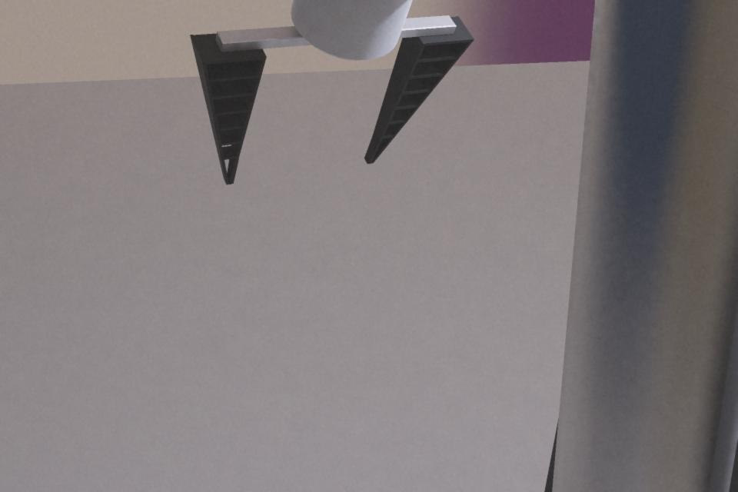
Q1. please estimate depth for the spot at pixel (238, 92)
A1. approximately 1.5 feet

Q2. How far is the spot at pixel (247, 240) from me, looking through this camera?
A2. approximately 10.4 feet

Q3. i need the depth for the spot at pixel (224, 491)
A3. approximately 6.8 feet

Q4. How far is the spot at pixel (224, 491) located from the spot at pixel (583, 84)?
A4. approximately 11.8 feet

